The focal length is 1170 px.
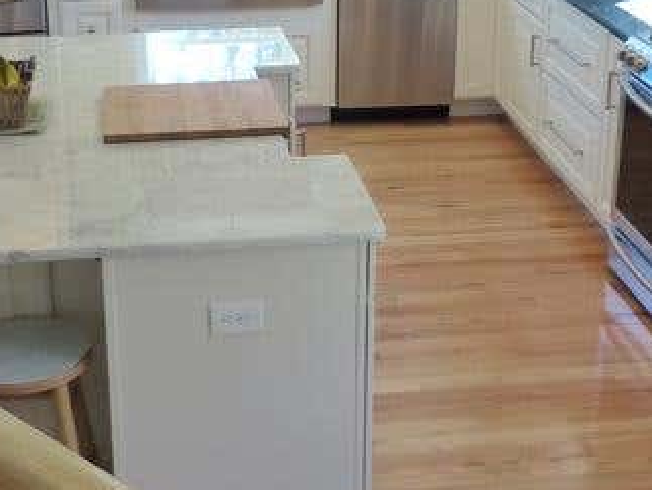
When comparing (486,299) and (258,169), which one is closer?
(258,169)

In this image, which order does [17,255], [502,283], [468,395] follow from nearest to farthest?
1. [17,255]
2. [468,395]
3. [502,283]

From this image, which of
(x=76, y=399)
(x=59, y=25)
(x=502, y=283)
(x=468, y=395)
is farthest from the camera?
(x=59, y=25)

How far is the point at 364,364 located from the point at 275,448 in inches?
11.6

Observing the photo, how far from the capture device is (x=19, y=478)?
0.65 metres

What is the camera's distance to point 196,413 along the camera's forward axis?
9.16 feet

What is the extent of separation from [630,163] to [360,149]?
1691 mm

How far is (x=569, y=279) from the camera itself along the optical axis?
4.37 metres

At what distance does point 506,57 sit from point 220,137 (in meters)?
2.81

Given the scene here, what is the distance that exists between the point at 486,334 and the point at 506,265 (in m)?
0.54

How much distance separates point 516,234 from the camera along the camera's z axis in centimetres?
471

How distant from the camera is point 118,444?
9.21 ft

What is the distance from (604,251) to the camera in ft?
15.1

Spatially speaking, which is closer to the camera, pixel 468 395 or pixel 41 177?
pixel 41 177

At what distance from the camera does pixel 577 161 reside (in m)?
4.84

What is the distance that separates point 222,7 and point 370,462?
2.92m

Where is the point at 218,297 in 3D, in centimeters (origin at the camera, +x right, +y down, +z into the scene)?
(-24, 12, 268)

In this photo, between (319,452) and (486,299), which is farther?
(486,299)

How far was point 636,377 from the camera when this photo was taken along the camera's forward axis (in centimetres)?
377

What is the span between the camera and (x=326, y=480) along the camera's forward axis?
2.91 m

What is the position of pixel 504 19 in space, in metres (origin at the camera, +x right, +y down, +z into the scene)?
(0.87, -1.09, 5.58)

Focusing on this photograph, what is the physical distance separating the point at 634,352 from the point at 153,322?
187cm

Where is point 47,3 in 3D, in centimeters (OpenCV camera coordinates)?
(-126, -109, 518)
